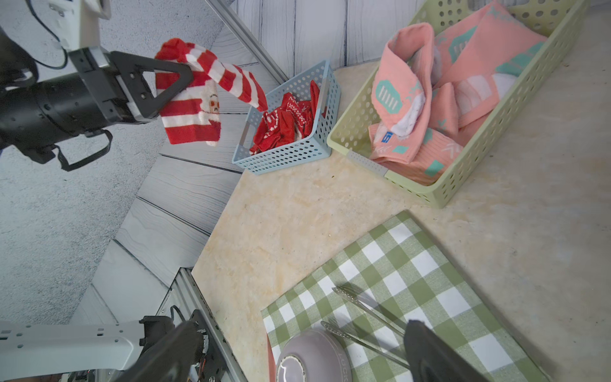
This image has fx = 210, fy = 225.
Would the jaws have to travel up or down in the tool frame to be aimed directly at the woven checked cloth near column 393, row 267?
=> Down.
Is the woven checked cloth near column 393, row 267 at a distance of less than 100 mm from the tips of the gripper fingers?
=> No.
